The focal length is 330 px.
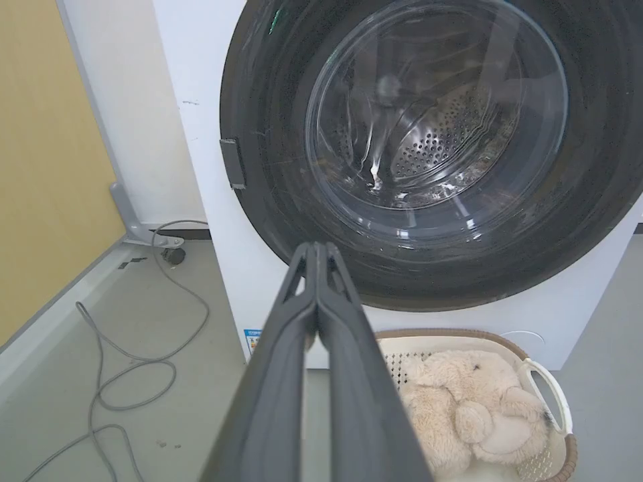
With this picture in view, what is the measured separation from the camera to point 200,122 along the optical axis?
0.402 m

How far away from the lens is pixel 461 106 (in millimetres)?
412

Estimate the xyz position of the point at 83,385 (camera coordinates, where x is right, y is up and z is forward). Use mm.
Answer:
(-523, -319, 713)

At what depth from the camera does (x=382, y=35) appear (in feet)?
1.168

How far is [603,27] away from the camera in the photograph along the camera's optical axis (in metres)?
0.296

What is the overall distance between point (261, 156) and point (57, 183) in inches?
29.49

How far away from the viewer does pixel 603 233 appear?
391mm

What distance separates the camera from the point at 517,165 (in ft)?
1.412

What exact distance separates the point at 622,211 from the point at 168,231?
119.2 centimetres

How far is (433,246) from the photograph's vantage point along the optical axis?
472 millimetres

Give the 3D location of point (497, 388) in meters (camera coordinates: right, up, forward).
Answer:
(0.254, -0.214, 0.471)

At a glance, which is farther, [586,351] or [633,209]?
[586,351]

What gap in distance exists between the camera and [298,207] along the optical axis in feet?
1.465

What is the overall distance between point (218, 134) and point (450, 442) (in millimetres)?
523

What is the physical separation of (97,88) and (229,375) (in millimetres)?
880

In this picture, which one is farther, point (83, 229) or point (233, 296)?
point (83, 229)

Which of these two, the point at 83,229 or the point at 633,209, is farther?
the point at 83,229

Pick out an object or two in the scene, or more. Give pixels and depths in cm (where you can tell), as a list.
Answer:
- white washing machine [212, 201]: 46.2 cm
- white woven basket [542, 374]
